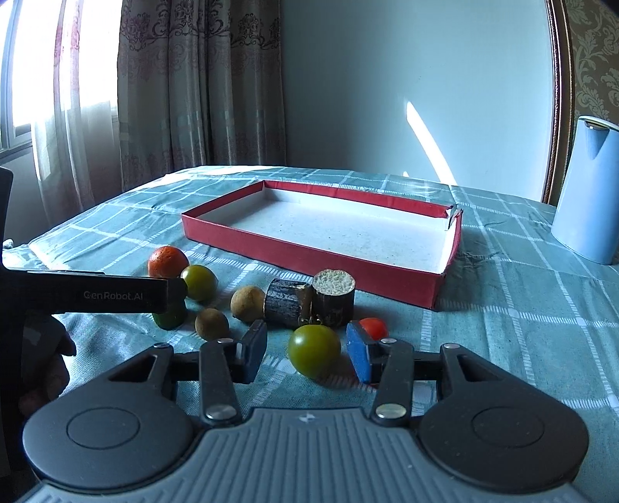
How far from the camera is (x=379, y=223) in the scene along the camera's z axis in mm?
385

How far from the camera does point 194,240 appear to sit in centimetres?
35.5

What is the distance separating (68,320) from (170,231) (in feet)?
0.690

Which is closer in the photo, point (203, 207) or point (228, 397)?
point (228, 397)

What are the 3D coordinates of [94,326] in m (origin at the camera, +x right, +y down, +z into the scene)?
(-0.190, 0.061, 0.203)

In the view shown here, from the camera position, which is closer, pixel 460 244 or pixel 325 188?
pixel 460 244

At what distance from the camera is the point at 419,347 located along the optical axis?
7.64 inches

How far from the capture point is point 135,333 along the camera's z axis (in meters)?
0.204

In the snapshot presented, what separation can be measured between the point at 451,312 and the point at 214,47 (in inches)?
47.59

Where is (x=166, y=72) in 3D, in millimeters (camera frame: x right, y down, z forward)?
(-509, -675, 801)

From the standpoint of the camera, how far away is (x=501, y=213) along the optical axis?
1.450 ft

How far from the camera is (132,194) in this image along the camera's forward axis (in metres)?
0.590

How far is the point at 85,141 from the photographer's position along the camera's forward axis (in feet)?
2.322

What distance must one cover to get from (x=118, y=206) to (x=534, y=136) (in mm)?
1252

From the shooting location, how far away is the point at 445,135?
948 mm

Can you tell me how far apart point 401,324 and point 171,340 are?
0.181 m
